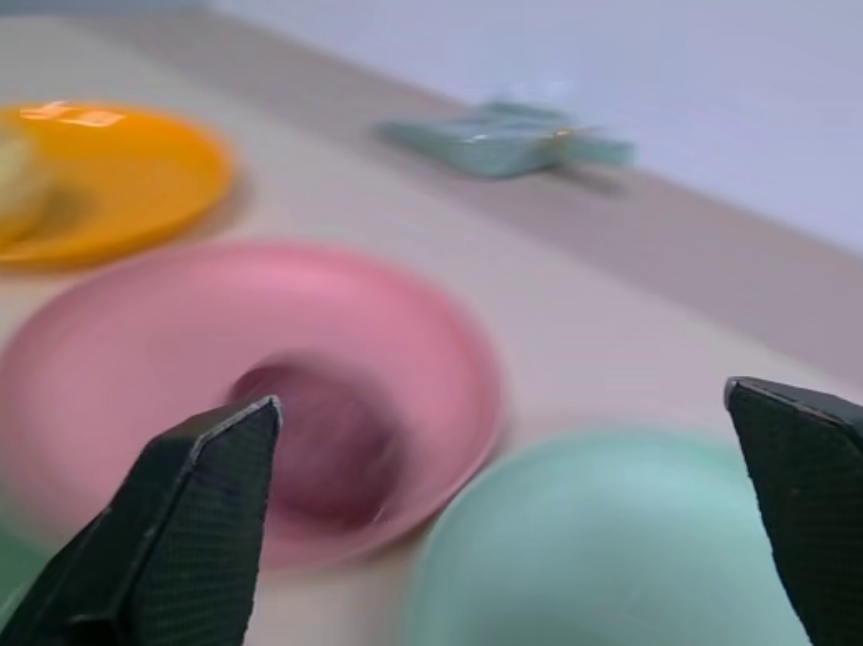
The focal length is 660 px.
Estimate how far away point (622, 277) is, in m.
0.40
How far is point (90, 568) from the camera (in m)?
0.06
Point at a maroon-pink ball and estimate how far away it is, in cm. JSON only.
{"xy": [337, 462], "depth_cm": 20.5}
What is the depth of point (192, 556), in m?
0.07
